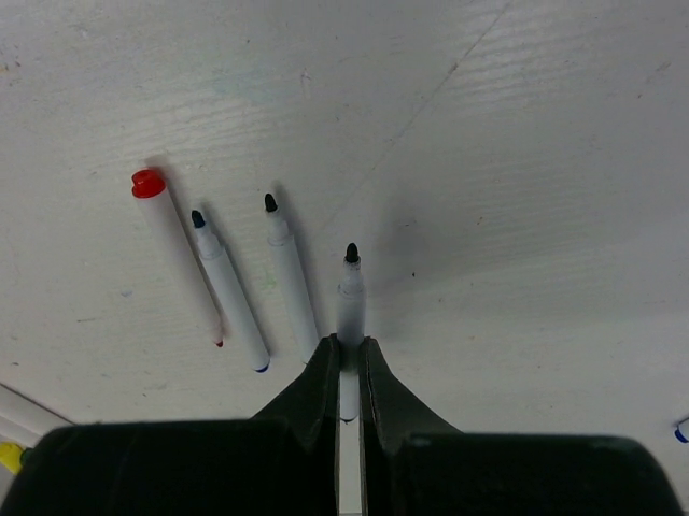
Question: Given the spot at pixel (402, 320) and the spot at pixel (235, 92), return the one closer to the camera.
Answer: The spot at pixel (235, 92).

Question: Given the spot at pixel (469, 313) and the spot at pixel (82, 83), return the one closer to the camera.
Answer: The spot at pixel (82, 83).

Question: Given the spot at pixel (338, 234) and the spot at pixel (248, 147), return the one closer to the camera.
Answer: The spot at pixel (248, 147).

